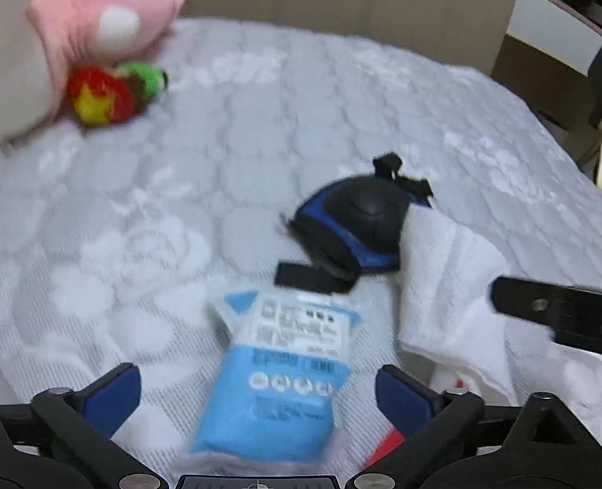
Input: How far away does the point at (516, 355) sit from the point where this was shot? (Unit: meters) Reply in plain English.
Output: Seen from the camera, the point at (516, 355) lies at a depth of 0.28m.
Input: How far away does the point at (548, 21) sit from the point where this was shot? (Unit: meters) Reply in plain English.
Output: Seen from the camera, the point at (548, 21) lies at a depth of 0.76m.
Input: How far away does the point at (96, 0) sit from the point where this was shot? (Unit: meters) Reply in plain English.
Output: Seen from the camera, the point at (96, 0) lies at a depth of 0.34m.
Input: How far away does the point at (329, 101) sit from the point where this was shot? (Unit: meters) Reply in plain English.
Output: Seen from the camera, the point at (329, 101) lies at a depth of 0.49m.
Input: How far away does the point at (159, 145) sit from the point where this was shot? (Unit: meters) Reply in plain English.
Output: Seen from the camera, the point at (159, 145) lies at a depth of 0.36m.
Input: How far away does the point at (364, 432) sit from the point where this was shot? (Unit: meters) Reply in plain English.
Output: Seen from the camera, the point at (364, 432) lies at a depth of 0.21m.
